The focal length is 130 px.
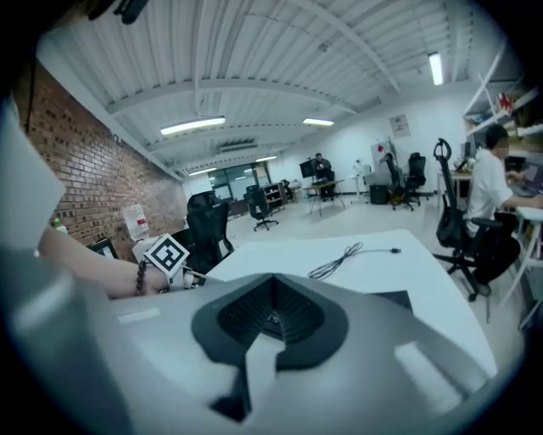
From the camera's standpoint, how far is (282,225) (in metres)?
3.169

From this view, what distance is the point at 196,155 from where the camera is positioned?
388.0 cm

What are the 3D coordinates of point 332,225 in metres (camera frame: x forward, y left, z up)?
(2.422, -1.168, -0.246)

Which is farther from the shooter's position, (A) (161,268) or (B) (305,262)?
(B) (305,262)

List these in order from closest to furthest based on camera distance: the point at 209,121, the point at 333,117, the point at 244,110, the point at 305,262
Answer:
1. the point at 305,262
2. the point at 209,121
3. the point at 244,110
4. the point at 333,117

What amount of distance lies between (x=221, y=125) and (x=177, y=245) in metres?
3.695

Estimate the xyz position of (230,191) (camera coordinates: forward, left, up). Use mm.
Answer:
(4659, 1628, 817)

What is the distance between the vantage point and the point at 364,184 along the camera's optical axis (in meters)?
3.709

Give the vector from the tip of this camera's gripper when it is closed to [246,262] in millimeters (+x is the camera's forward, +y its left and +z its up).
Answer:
(417, 109, -160)

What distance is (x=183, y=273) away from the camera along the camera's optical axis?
0.756 ft

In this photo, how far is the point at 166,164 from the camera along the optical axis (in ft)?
11.442

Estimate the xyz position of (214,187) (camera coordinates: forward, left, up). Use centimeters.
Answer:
(448.3, 221.0, 96.6)

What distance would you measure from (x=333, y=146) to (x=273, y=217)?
3454 millimetres

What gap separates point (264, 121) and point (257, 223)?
2988 millimetres

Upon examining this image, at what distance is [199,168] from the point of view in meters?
4.253

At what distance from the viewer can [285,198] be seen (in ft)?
15.991

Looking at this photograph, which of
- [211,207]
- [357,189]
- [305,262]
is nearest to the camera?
[305,262]

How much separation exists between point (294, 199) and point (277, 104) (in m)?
3.862

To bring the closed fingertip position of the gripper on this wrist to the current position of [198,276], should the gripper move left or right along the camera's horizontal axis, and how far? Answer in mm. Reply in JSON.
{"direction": "left", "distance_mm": 163}

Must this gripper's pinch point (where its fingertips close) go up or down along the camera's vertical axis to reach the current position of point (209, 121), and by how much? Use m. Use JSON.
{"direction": "up", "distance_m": 1.703}

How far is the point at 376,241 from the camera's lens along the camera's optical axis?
38.8 centimetres

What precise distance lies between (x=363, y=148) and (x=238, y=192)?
14.869ft

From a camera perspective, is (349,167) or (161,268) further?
(349,167)

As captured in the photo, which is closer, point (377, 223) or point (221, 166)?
point (377, 223)

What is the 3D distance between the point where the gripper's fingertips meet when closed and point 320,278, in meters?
0.296

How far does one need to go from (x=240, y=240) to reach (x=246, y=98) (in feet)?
10.033

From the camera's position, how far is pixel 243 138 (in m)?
4.016
